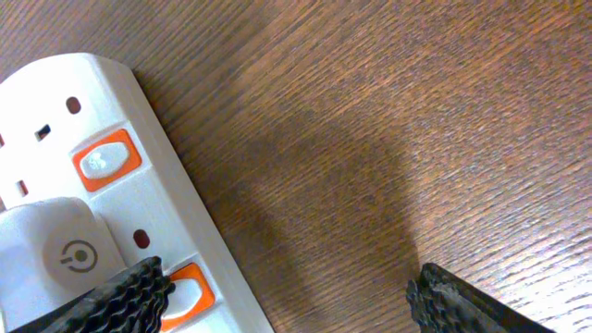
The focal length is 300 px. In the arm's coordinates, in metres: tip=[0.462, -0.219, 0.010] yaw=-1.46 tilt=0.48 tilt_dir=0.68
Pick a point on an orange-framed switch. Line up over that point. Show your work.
Orange-framed switch: at (190, 289)
Going straight down, the gripper lands at: (307, 255)
Error right in the picture ≈ -0.036 m
Error up in the picture ≈ -0.007 m
Picture right, in the arm's axes = (cos(yaw), sin(yaw)) = (cos(-1.46), sin(-1.46)) = (0.111, -0.994)
Picture up, in the arm's axes = (-sin(yaw), cos(yaw)) = (0.994, 0.111)
Move = error right · picture right + error up · picture up = -0.036 · (0.111, -0.994) + (-0.007) · (0.994, 0.111) = (-0.011, 0.035) m
Target = tip + move = (0.462, -0.219) + (-0.011, 0.035) = (0.451, -0.184) m
Distance to move = √((-0.011)² + 0.035²) = 0.037 m
Lined up already (within 0.02 m)? 0.037 ≥ 0.02, so no
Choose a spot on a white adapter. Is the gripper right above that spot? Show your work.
White adapter: at (51, 254)
Going straight down, the gripper lands at: (307, 255)
Error right in the picture ≈ -0.055 m
Error up in the picture ≈ 0.012 m
Picture right, in the arm's axes = (cos(yaw), sin(yaw)) = (cos(-1.46), sin(-1.46)) = (0.111, -0.994)
Picture up, in the arm's axes = (-sin(yaw), cos(yaw)) = (0.994, 0.111)
Move = error right · picture right + error up · picture up = -0.055 · (0.111, -0.994) + 0.012 · (0.994, 0.111) = (0.006, 0.056) m
Target = tip + move = (0.462, -0.219) + (0.006, 0.056) = (0.468, -0.163) m
Distance to move = √(0.006² + 0.056²) = 0.056 m
Lined up (within 0.02 m)? 0.056 ≥ 0.02, so no
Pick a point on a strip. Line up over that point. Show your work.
Strip: at (121, 110)
Going straight down, the gripper lands at: (307, 255)
Error right in the picture ≈ -0.064 m
Error up in the picture ≈ 0.054 m
Picture right, in the arm's axes = (cos(yaw), sin(yaw)) = (cos(-1.46), sin(-1.46)) = (0.111, -0.994)
Picture up, in the arm's axes = (-sin(yaw), cos(yaw)) = (0.994, 0.111)
Move = error right · picture right + error up · picture up = -0.064 · (0.111, -0.994) + 0.054 · (0.994, 0.111) = (0.047, 0.070) m
Target = tip + move = (0.462, -0.219) + (0.047, 0.070) = (0.509, -0.149) m
Distance to move = √(0.047² + 0.070²) = 0.084 m
Lined up already (within 0.02 m)? 0.084 ≥ 0.02, so no
